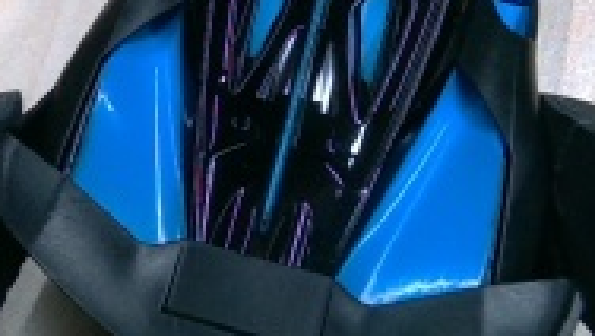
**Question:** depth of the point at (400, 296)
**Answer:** 7.3 cm

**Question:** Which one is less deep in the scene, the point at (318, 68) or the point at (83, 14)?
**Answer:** the point at (318, 68)

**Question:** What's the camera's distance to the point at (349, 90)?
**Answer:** 7.9 cm

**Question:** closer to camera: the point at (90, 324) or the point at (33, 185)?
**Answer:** the point at (33, 185)

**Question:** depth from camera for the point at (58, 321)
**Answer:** 10.6 cm

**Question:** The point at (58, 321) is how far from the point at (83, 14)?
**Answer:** 5.8 cm

